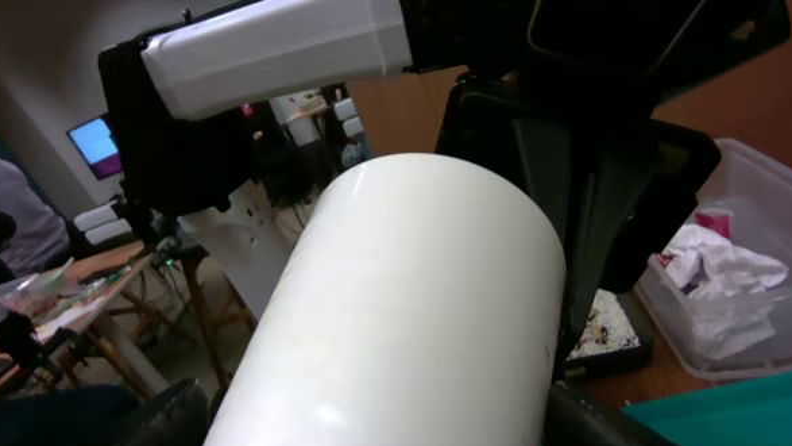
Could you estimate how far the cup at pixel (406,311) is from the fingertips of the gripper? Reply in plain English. Right now, the cup at pixel (406,311) is 0.030 metres from the gripper tips.
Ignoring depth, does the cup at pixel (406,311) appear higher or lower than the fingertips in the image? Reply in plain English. In the image, the cup at pixel (406,311) appears higher than the fingertips.
